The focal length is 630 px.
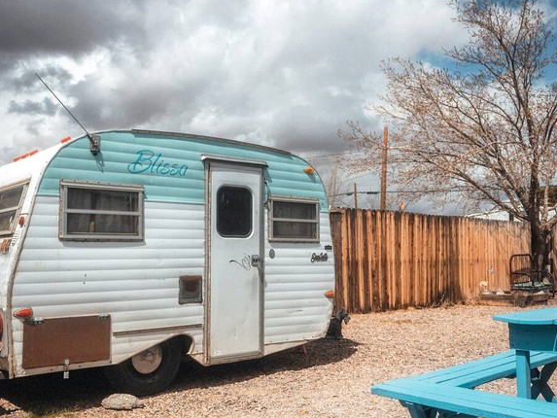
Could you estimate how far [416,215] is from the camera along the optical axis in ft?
46.1

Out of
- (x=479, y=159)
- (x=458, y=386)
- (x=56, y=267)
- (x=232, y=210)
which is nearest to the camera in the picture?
(x=458, y=386)

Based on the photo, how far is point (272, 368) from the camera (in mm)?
7681

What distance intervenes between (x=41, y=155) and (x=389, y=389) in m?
4.10

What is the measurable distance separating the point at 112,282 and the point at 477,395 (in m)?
3.55

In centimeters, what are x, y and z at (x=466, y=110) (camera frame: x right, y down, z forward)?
(489, -257, 1656)

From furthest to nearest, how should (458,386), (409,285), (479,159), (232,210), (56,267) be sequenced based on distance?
(479,159), (409,285), (232,210), (56,267), (458,386)

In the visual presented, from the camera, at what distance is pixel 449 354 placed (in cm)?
867

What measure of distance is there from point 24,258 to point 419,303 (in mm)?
10132

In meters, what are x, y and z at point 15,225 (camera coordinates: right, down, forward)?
(-2.43, 0.15, 5.71)

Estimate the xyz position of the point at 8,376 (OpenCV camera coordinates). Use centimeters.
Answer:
(-238, 147, 545)

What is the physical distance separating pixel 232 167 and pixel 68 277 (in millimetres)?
2275

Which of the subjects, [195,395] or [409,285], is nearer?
[195,395]

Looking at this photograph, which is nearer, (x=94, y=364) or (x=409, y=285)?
(x=94, y=364)

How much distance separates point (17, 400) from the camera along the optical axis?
239 inches

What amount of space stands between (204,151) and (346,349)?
370 centimetres

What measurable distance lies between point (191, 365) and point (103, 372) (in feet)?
5.61

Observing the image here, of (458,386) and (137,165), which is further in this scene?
(137,165)

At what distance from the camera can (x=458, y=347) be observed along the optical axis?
9.22 meters

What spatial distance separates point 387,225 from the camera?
13.4 meters

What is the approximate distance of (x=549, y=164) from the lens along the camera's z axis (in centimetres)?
1587

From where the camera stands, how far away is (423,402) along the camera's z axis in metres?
3.81

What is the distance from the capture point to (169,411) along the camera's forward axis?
5.84 meters
